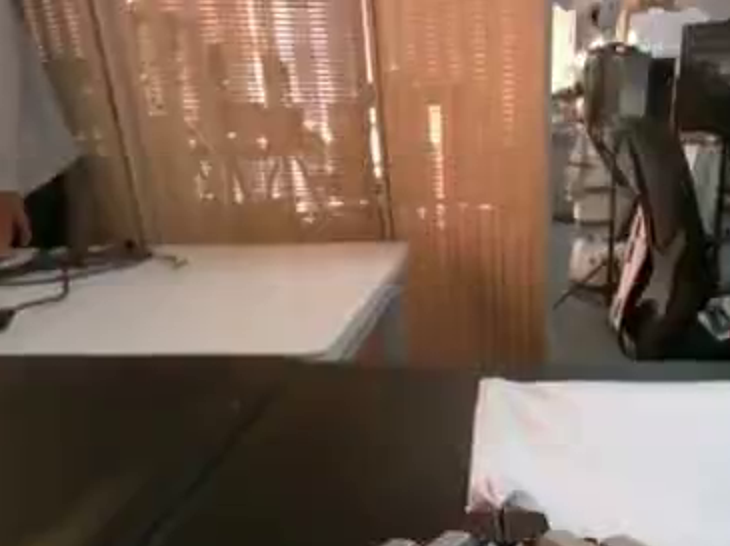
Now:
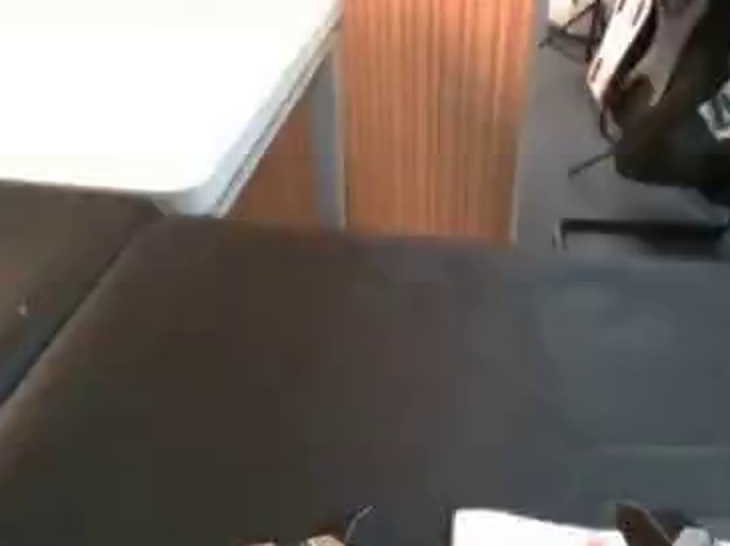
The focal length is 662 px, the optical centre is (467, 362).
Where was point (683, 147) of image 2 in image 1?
[690, 349]
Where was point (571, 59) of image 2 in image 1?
[594, 305]
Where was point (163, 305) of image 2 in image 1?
[314, 400]
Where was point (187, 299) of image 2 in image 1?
[328, 397]
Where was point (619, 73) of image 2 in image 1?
[629, 301]
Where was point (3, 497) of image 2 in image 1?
[241, 475]
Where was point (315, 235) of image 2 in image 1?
[402, 366]
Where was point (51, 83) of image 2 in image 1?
[219, 312]
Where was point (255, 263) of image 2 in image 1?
[366, 380]
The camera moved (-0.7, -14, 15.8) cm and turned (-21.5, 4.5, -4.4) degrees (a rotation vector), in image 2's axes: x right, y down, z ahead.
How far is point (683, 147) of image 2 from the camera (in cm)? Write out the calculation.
In image 1: (690, 349)
Lens distortion: small
Without the rotation = (690, 349) rotated by (21.5, -4.5, 4.4) degrees = (658, 107)
Disparity in y = 107 − 147 = -40 px
Pixels from centre = 107 − 362 = -255 px
Depth = (focal length × move down − pixels from centre × move ahead) / disparity = (662 × (-14) − (-255) × 15.8) / (-40) = (-9268 − (-4029)) / (-40) = -5239 / (-40) = 131.0 cm
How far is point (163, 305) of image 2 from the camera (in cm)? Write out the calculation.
In image 1: (314, 400)
Lens distortion: small
Without the rotation = (314, 400) rotated by (21.5, -4.5, 4.4) degrees = (255, 127)
Disparity in y = 127 − 305 = -178 px
Pixels from centre = 127 − 362 = -235 px
Depth = (focal length × move down − pixels from centre × move ahead) / disparity = (662 × (-14) − (-235) × 15.8) / (-178) = (-9268 − (-3713)) / (-178) = -5555 / (-178) = 31.2 cm
